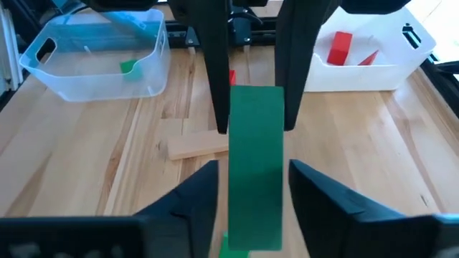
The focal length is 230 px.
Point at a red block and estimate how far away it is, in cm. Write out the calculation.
Position in the image: (338, 53)
Edges: (332, 46), (348, 51)
Size in pixels = sqrt((348 - 332)**2 + (51 - 46)**2) = 17 px
Real size ~ 2.9 cm
Distance from the camera = focal length * real size / size in pixels = 230 * 2.9 / 17 = 39.2 cm
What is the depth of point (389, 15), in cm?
43.6
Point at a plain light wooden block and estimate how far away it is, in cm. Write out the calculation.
Position in the image: (204, 142)
Edges: (195, 132), (199, 155)
Size in pixels = sqrt((199 - 195)**2 + (155 - 132)**2) = 23 px
Real size ~ 3.3 cm
Distance from the camera = focal length * real size / size in pixels = 230 * 3.3 / 23 = 33.0 cm
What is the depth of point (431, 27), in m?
0.490
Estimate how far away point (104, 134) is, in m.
0.349
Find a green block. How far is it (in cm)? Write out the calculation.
Position in the image: (255, 165)
Edges: (229, 168), (283, 168)
Size in pixels = 283 - 229 = 54 px
Real size ~ 2.3 cm
Distance from the camera = focal length * real size / size in pixels = 230 * 2.3 / 54 = 9.8 cm
